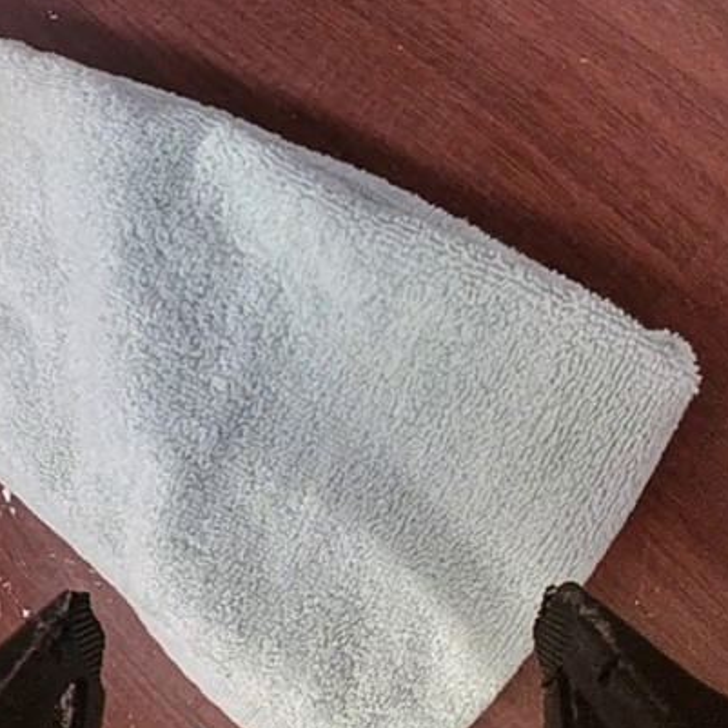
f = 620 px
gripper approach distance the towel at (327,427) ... 4.3 centimetres
